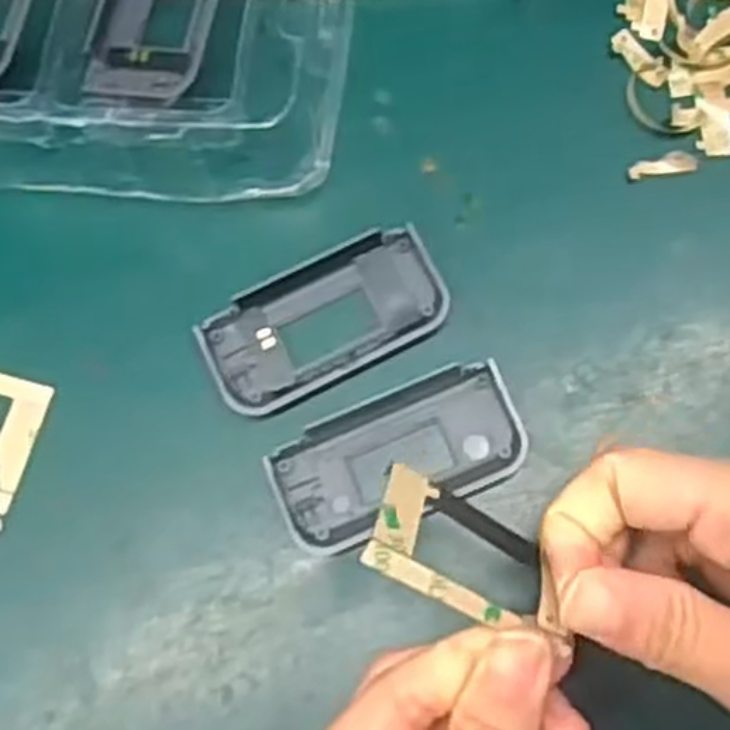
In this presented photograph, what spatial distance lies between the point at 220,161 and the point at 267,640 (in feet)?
0.478

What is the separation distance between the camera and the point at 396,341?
1.107 ft

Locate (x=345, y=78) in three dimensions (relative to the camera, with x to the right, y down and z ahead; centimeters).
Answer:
(-0.6, -9.8, 35.7)

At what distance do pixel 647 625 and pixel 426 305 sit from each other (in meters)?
0.129

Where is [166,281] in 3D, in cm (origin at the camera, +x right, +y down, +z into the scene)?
(-6.3, -2.8, 35.3)

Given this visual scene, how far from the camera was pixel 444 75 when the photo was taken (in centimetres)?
36.3

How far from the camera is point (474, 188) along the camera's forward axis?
0.352 m

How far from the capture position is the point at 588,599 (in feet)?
0.828

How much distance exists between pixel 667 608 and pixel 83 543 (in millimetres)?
178

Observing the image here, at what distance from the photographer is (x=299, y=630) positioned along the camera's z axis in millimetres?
327

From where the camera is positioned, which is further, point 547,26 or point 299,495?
point 547,26

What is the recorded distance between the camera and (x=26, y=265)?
35.7 cm

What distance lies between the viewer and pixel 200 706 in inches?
12.82

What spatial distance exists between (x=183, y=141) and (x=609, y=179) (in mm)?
139

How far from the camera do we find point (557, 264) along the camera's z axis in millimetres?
346

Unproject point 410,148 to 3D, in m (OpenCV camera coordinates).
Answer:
(0.016, -0.074, 0.357)

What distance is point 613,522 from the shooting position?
266 millimetres

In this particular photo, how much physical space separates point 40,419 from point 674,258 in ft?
0.683

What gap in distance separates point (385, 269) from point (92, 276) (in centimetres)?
9.5
